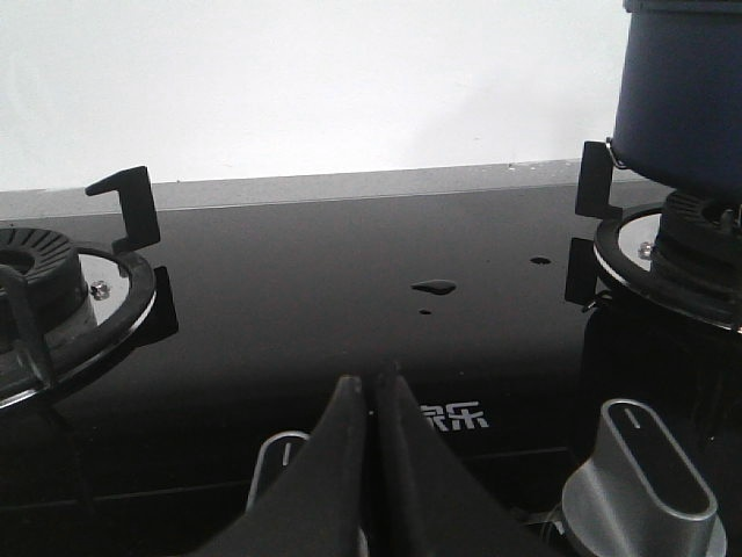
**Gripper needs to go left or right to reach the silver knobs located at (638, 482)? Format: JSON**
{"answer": "right"}

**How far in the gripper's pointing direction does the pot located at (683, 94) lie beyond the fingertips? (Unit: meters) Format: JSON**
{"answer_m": 0.175}

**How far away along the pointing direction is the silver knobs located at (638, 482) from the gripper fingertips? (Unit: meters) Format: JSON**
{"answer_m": 0.018}

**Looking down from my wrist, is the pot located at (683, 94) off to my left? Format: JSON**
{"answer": false}

